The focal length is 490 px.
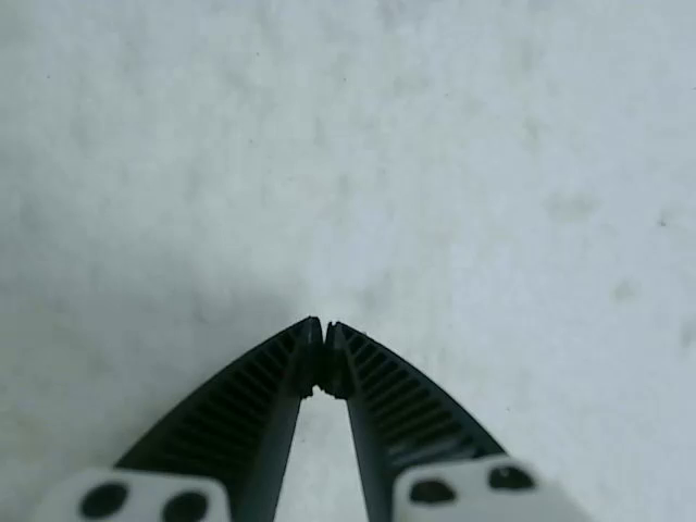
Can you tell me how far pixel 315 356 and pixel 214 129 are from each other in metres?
0.083

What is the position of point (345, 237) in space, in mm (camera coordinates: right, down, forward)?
(-6, -8, 170)

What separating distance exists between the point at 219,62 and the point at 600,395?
0.192 metres

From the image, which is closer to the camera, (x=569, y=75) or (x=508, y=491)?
(x=508, y=491)

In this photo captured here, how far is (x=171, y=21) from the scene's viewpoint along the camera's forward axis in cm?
15.5

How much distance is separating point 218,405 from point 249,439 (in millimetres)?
12

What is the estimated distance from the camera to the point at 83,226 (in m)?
0.146

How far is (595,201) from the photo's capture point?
0.201 meters

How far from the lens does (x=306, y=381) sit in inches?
4.63

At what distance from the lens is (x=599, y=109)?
20.0 centimetres

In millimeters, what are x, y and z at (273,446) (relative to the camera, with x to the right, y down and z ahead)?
(-17, 35, 93)

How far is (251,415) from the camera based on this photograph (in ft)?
0.302

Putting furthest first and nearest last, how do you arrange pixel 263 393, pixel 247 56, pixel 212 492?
pixel 247 56 > pixel 263 393 > pixel 212 492

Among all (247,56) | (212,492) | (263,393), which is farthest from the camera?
(247,56)

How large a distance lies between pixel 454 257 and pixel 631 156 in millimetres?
92

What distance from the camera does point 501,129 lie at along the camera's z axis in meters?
0.188

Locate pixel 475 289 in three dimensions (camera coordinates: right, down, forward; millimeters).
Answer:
(43, 11, 184)

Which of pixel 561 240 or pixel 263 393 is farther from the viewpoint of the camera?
pixel 561 240

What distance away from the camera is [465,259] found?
0.601 feet

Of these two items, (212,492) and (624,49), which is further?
(624,49)

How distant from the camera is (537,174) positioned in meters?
0.192

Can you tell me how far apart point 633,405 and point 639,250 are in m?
0.065
